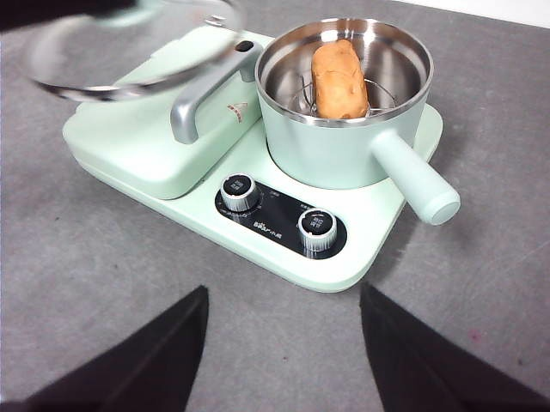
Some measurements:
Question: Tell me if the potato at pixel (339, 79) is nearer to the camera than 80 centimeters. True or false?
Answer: true

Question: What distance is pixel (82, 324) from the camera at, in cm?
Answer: 36.9 centimeters

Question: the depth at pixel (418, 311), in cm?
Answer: 34.8 centimeters

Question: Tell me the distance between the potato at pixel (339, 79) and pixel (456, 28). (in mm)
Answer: 393 millimeters

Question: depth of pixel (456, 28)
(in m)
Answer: 0.621 meters

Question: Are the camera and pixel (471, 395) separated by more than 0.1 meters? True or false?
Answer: false

